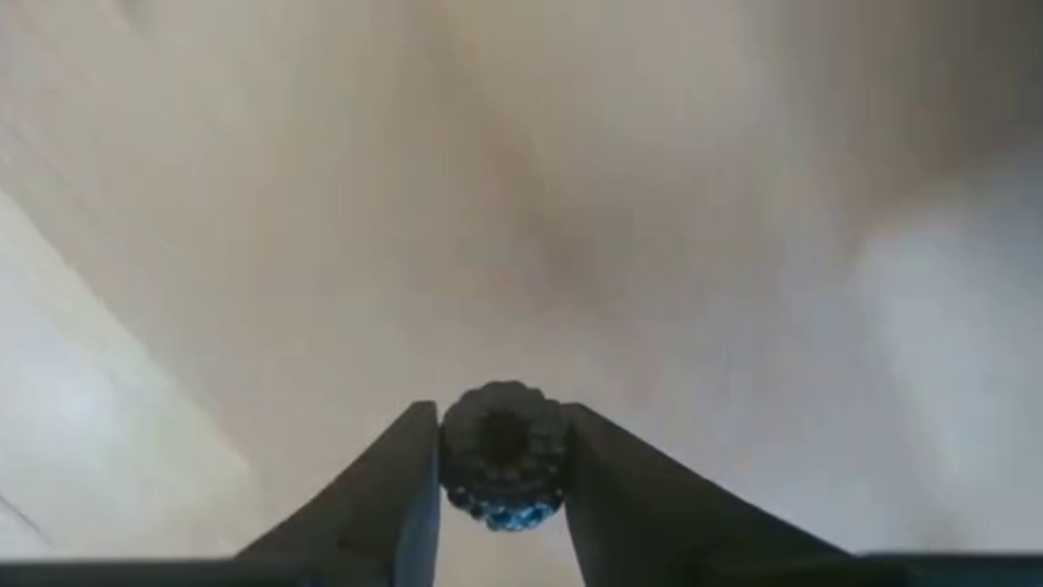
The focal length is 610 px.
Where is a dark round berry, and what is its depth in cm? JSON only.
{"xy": [502, 443], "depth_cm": 9.6}
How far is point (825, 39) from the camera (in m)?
0.110
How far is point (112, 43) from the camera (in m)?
0.116
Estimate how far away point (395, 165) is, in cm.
12.3
